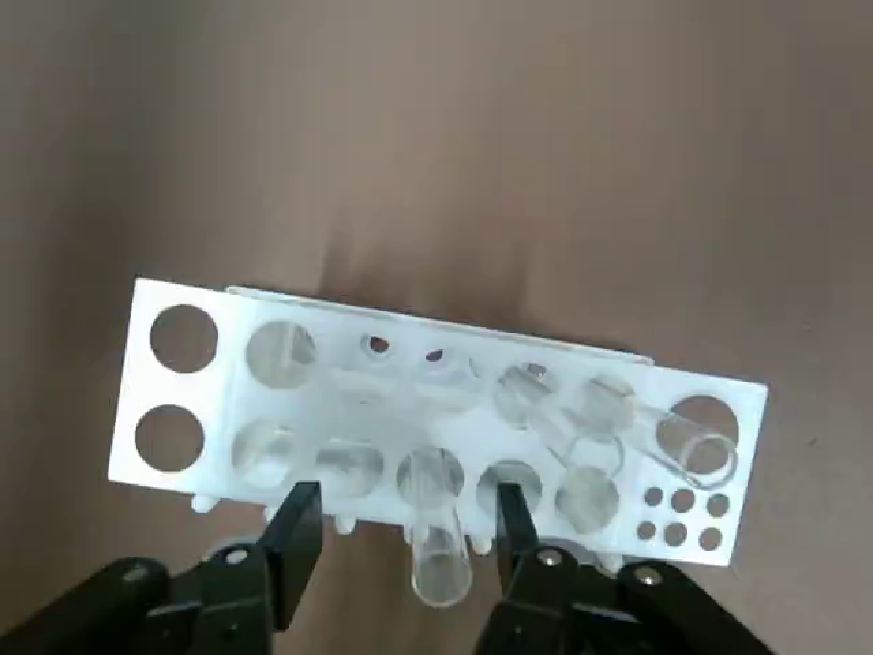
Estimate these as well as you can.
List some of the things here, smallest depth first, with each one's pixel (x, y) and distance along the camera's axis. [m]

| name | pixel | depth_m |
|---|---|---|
| clear plastic test tube | [441, 564] | 0.140 |
| clear plastic test tube | [561, 429] | 0.179 |
| clear plastic test tube | [704, 459] | 0.191 |

